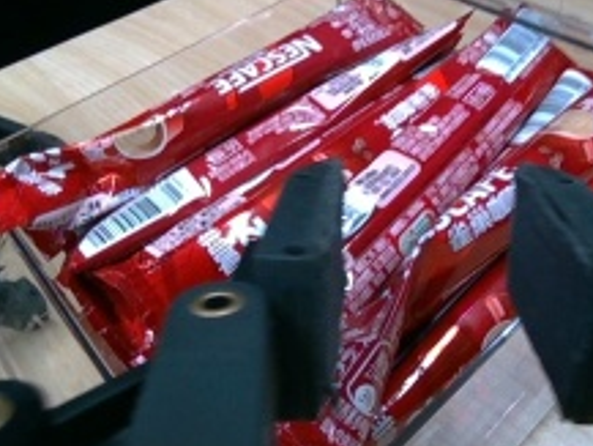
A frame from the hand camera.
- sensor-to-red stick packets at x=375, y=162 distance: 0.141 meters.
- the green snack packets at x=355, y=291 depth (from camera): Can't see any green snack packets.
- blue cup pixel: No blue cup in view.
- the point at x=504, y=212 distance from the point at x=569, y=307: 0.047 meters.
